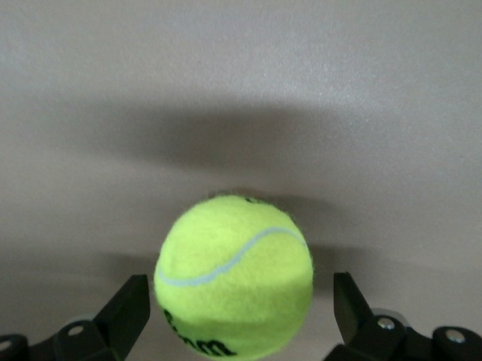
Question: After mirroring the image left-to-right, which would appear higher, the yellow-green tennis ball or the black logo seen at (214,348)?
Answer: the yellow-green tennis ball

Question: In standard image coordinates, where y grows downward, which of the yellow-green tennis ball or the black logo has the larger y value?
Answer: the black logo

